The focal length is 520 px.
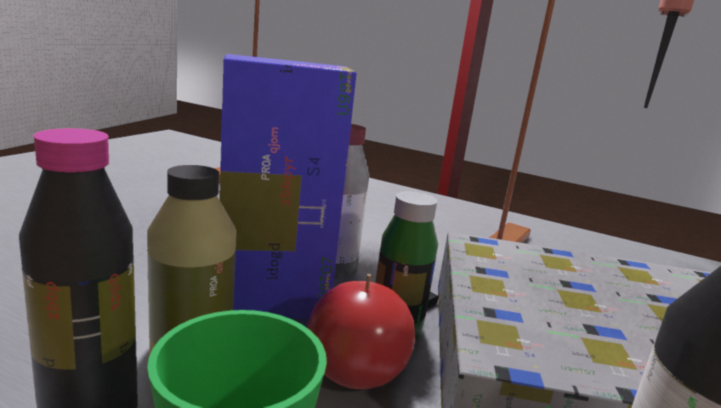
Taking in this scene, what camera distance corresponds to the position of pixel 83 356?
0.822 feet

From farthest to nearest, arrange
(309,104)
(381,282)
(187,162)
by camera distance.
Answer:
(187,162), (381,282), (309,104)

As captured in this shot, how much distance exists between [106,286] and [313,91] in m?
0.174

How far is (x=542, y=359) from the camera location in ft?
0.947

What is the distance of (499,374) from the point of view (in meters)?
0.271

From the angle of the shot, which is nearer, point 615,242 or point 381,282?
point 381,282

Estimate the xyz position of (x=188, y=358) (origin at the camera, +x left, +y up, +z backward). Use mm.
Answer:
(78, -70, -233)

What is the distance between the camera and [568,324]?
32.9 cm

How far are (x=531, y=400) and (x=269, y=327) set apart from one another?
0.141 meters

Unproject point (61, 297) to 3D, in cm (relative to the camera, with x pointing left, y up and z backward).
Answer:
(13.7, -4.3, -23.8)

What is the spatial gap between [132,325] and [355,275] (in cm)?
23.9

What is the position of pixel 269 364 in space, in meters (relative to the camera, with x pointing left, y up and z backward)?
(0.044, -0.077, -0.249)

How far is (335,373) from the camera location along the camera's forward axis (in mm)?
309

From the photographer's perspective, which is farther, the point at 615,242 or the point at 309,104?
the point at 615,242

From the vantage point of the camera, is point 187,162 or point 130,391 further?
point 187,162

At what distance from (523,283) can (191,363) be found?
0.243 m

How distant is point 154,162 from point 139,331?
436 millimetres

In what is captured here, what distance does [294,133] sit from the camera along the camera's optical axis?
350 mm

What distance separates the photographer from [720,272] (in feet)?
0.666

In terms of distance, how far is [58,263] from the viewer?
0.232 meters

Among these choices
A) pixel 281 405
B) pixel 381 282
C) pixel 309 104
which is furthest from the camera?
pixel 381 282

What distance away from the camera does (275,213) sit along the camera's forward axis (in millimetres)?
367

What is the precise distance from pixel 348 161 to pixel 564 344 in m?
0.223
